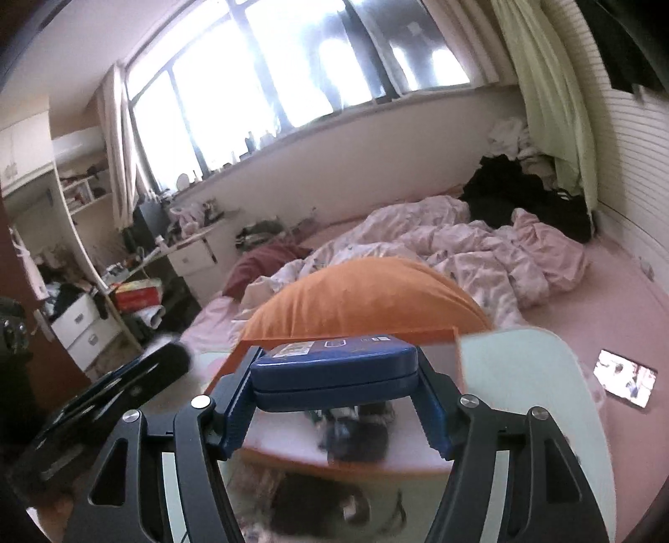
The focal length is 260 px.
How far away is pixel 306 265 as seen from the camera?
39.38 inches

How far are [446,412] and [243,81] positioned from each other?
1.886 metres

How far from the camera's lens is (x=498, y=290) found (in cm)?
48.4

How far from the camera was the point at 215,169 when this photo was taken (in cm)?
154.8

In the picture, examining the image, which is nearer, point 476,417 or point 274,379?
point 476,417

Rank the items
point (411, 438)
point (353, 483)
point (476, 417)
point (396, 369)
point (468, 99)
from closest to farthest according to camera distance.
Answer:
point (476, 417), point (396, 369), point (353, 483), point (411, 438), point (468, 99)

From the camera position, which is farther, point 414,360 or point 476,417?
point 414,360

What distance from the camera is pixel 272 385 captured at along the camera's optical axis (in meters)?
0.087

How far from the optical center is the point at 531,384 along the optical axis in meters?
0.183

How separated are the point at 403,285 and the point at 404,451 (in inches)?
8.71

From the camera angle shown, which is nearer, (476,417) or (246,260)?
(476,417)

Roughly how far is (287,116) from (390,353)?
1.626 m

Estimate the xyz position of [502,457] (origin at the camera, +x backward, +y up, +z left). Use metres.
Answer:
(-0.141, -0.141, -0.137)

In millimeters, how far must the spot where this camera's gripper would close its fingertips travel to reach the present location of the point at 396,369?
49

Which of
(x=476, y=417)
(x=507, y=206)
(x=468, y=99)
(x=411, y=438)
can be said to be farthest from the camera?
(x=468, y=99)

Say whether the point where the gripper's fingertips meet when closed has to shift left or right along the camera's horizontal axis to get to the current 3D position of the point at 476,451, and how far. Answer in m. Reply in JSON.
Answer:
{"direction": "right", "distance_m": 0.035}

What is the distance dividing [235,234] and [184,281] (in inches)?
19.30

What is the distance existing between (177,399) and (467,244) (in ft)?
2.346

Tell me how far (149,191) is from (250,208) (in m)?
1.074

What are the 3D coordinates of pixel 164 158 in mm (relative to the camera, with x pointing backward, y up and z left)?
(-1588, 1042, 1399)

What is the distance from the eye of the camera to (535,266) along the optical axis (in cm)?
47.1

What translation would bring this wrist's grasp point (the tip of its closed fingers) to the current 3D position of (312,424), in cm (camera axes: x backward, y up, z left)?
(-10.2, -10.4, 2.3)

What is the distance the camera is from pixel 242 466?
0.624 ft

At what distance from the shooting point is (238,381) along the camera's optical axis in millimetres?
89

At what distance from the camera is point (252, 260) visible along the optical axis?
3.474 ft

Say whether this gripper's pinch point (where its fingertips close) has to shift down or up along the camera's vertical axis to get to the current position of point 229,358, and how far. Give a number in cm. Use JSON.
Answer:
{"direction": "down", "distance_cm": 4.8}

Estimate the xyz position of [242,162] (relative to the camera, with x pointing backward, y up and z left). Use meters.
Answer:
(-1.407, 0.762, 0.576)
